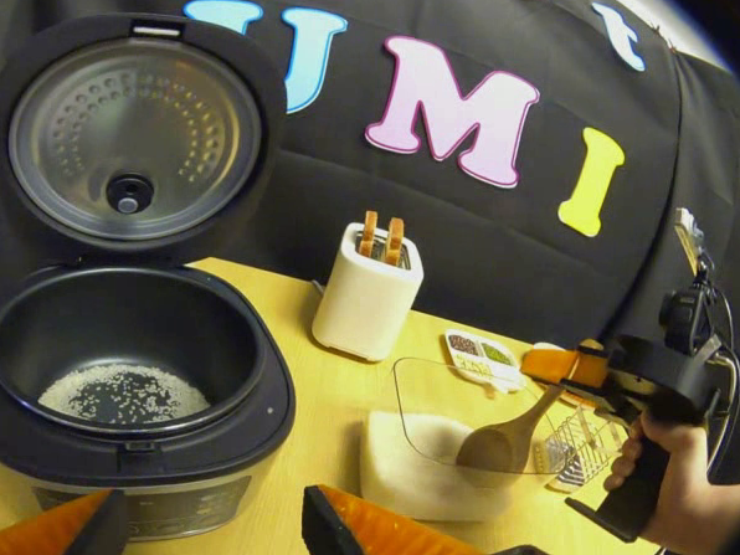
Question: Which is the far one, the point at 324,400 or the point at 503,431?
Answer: the point at 324,400

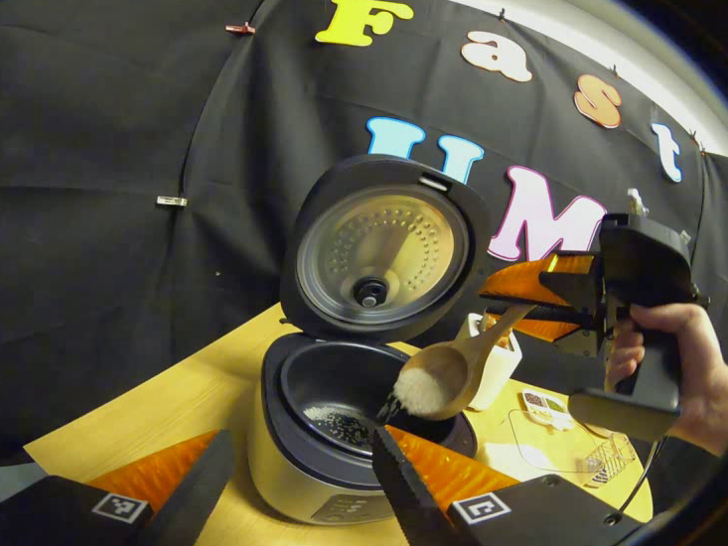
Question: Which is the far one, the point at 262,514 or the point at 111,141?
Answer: the point at 111,141

